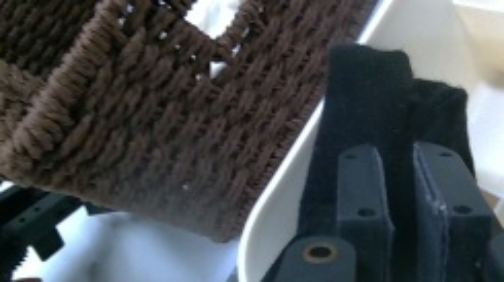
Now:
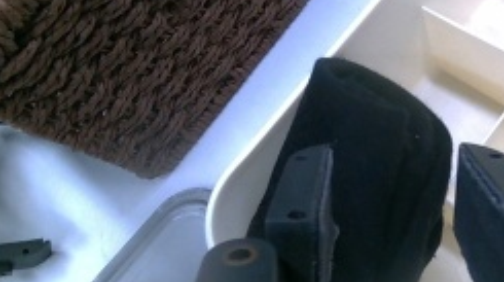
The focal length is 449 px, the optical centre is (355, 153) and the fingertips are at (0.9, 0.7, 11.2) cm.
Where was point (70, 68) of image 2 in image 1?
[126, 137]
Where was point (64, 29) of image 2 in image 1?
[113, 100]
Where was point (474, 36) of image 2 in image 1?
out of view
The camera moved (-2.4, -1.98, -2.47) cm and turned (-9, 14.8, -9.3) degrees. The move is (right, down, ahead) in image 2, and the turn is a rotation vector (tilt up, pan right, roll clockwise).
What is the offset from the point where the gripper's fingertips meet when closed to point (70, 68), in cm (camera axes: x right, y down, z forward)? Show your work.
Same point in image 1: (126, 137)
Lens distortion: small
Without the rotation = (126, 137) rotated by (9, -14.8, 9.3) degrees = (-42, -2)
Parallax in x = -42 - 70 = -112 px
Pixels from centre = -42 - 355 = -397 px
Depth = (focal length * move right - pixels from centre * move ahead) / parallax = (449 * (-2.4) - (-397) * (-2.47)) / (-112) = (-1077.6 - 980.59) / (-112) = -2058.19 / (-112) = 18.4 cm
Right of the camera = (x - centre x) * depth / focal length = (70 - 355) * 18.4 / 449 = -11.7 cm
Down from the camera = (y - centre y) * depth / focal length = (68 - 153) * 18.4 / 449 = -3.5 cm
From the fingertips = (right, down, depth) - fingertips = (-11.7, -3.5, 18.4) - (0.9, 0.7, 11.2) = (-12.6, -4.2, 7.2) cm
Between the fingers? no
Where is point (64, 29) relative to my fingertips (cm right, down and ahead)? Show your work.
Same point in image 1: (113, 100)
Lens distortion: small
Without the rotation = (113, 100) rotated by (9, -14.8, 9.3) degrees = (-59, -53)
Parallax in x = -59 - 64 = -123 px
Pixels from centre = -59 - 355 = -414 px
Depth = (focal length * move right - pixels from centre * move ahead) / parallax = (449 * (-2.4) - (-414) * (-2.47)) / (-123) = (-1077.6 - 1022.58) / (-123) = -2100.18 / (-123) = 17.1 cm
Right of the camera = (x - centre x) * depth / focal length = (64 - 355) * 17.1 / 449 = -11.1 cm
Down from the camera = (y - centre y) * depth / focal length = (29 - 153) * 17.1 / 449 = -4.7 cm
From the fingertips = (right, down, depth) - fingertips = (-11.1, -4.7, 17.1) - (0.9, 0.7, 11.2) = (-12.0, -5.4, 5.9) cm
Between the fingers? no
